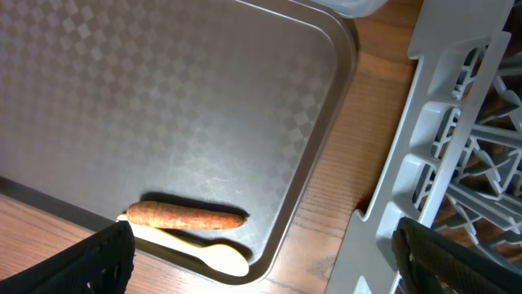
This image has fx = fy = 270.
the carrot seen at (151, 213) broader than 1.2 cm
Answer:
yep
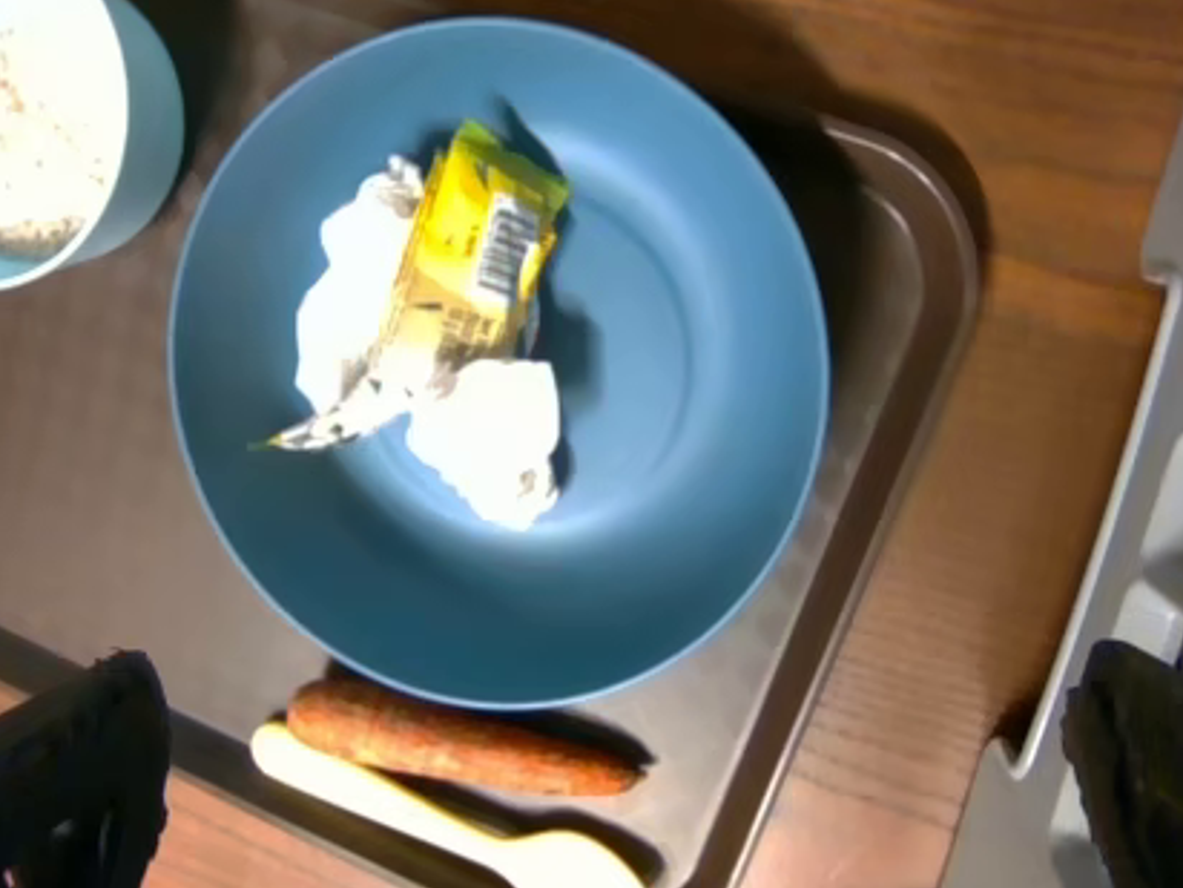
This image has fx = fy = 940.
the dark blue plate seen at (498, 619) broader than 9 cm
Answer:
yep
